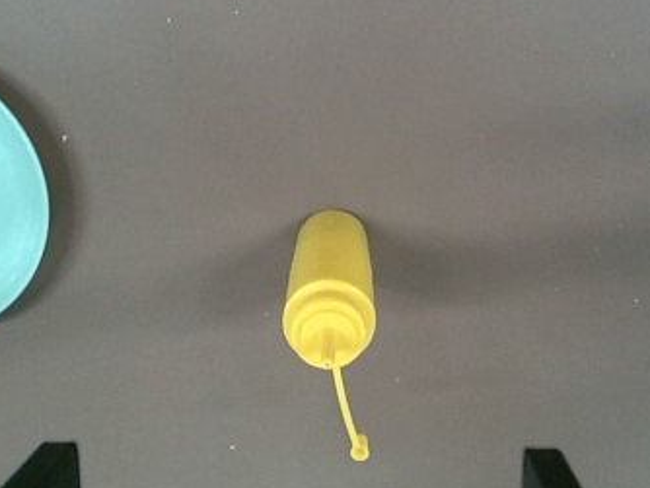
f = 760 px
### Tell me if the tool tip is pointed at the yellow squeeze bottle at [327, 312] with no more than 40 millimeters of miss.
Yes.

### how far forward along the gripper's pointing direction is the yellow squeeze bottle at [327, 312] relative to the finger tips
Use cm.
21.1

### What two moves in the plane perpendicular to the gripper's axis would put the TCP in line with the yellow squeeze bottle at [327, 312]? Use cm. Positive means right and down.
(-0.2, 2.6)

